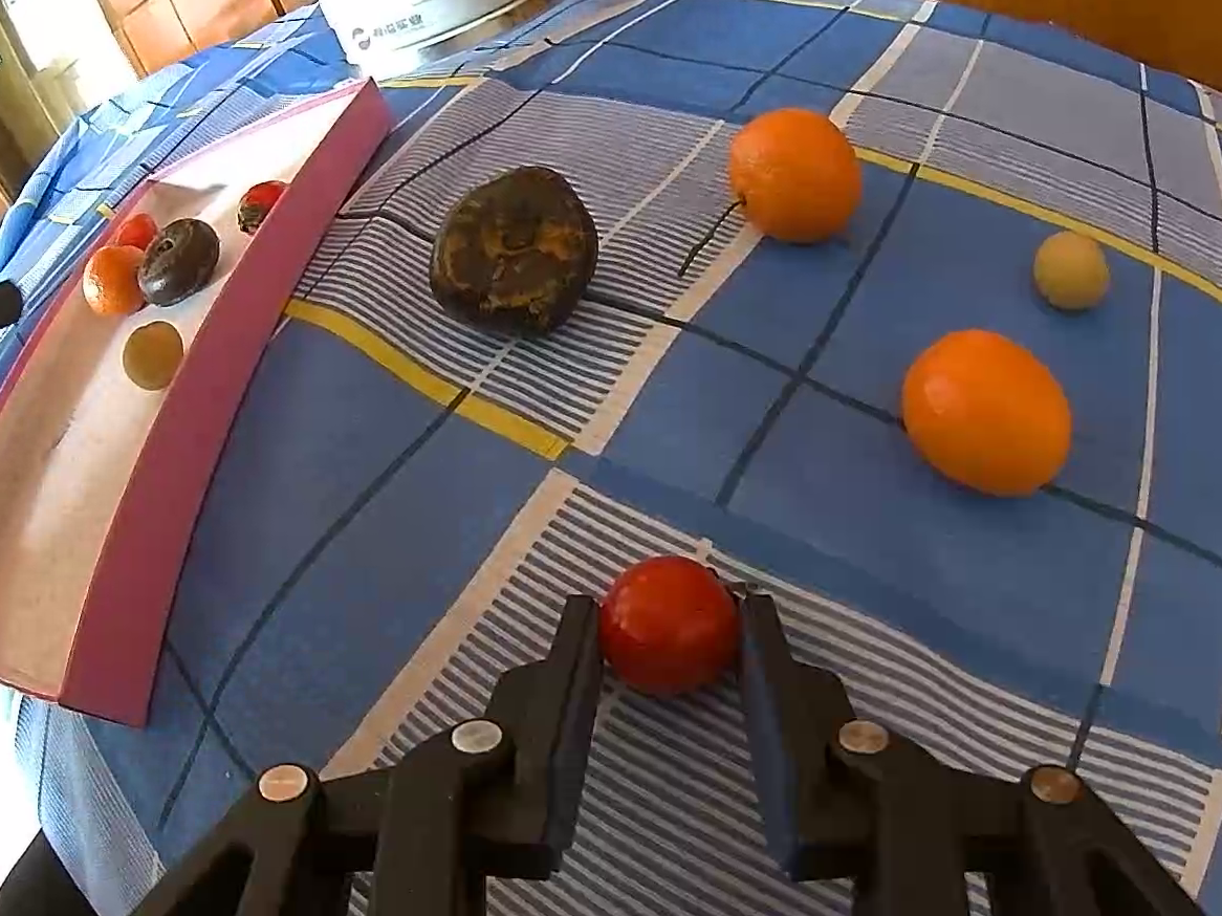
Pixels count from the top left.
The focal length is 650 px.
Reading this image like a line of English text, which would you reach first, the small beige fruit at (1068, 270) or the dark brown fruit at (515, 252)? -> The dark brown fruit.
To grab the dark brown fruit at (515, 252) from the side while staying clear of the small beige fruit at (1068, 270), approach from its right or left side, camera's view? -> Left.
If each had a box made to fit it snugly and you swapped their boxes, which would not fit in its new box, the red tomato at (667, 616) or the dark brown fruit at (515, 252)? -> The dark brown fruit.
